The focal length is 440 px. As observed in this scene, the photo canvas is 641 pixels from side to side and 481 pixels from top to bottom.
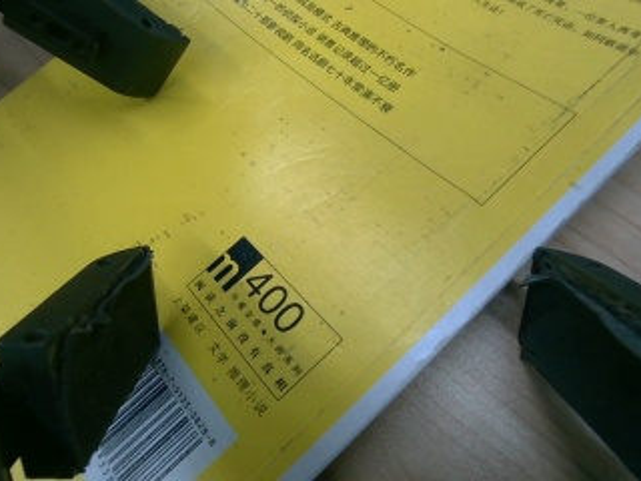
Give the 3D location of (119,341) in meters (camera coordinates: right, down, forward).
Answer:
(-0.034, 0.017, 0.071)

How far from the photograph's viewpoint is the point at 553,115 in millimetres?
101

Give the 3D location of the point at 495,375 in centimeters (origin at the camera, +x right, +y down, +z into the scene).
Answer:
(4.0, 3.1, 10.1)

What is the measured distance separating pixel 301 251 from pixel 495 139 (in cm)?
5.0

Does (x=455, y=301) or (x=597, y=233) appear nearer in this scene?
(x=455, y=301)

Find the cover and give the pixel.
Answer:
[325, 151]

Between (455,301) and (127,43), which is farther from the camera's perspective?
(127,43)

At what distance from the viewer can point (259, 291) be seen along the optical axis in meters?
0.093

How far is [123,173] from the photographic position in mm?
113

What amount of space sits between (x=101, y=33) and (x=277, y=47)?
4.7 centimetres

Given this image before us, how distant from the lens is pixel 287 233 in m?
0.097

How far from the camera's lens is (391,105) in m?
0.106

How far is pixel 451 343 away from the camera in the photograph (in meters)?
0.103

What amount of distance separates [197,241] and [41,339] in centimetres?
4.5

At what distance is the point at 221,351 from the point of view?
8.9 centimetres

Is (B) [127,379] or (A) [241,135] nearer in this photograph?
(B) [127,379]

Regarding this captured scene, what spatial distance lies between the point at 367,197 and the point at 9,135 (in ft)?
0.383

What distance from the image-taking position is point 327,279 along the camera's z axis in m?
0.092
